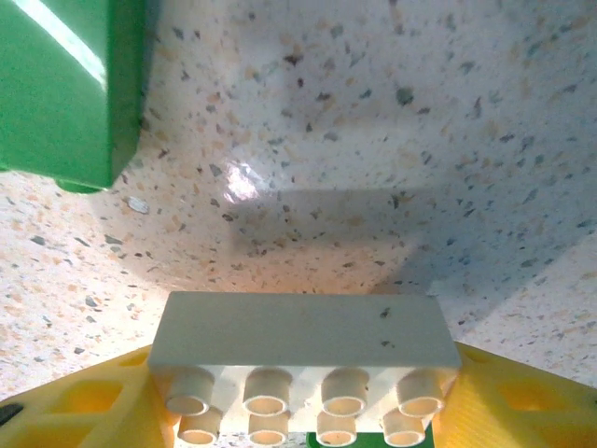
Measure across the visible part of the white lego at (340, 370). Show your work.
Physical span ≈ 6.3 cm
Endpoints: (150, 367), (456, 372)
Span in pixels = √((456 - 150)² + (372 - 367)²) = 306 px
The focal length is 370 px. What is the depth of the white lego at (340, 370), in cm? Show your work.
Distance = focal length × physical span / span in pixels = 370 × 6.3 / 306 = 7.6 cm
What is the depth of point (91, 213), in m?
0.085
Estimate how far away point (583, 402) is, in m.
0.063
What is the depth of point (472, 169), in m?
0.082
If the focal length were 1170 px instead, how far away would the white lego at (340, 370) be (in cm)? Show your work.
Distance = focal length × physical span / span in pixels = 1170 × 6.3 / 306 = 24.1 cm
